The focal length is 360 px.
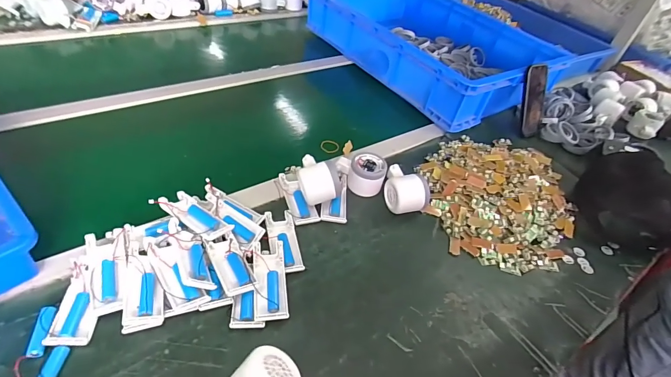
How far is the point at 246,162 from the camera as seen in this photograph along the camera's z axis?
1041mm

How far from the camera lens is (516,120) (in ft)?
2.80

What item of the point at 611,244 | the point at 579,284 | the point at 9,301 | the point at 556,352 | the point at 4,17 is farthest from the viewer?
the point at 4,17

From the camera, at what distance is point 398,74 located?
82.6 cm

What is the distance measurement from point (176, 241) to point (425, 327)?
326 millimetres

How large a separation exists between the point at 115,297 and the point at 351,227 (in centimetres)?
31.4

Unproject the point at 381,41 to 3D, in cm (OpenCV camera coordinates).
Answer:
(10.6, -34.2, 84.6)

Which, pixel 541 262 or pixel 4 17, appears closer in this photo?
pixel 541 262

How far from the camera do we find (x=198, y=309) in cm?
42.0

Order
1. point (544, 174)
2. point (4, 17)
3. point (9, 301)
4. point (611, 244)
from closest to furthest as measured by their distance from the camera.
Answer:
point (9, 301) < point (611, 244) < point (544, 174) < point (4, 17)

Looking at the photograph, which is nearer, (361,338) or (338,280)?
(361,338)

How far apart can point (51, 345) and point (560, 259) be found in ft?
2.21

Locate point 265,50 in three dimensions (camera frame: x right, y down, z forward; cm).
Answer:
(-22.1, -43.6, 114.4)

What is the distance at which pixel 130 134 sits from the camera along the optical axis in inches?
32.66

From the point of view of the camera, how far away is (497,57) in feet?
3.27

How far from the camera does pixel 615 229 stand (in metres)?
0.62

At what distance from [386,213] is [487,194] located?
0.594ft

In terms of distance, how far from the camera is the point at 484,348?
444 mm

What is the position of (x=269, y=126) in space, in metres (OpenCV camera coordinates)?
(-0.188, -0.175, 1.030)

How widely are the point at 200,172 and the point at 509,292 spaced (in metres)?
0.77

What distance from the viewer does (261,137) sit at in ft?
3.39

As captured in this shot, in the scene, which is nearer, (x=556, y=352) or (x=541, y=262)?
(x=556, y=352)

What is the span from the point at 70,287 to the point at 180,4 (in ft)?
2.76
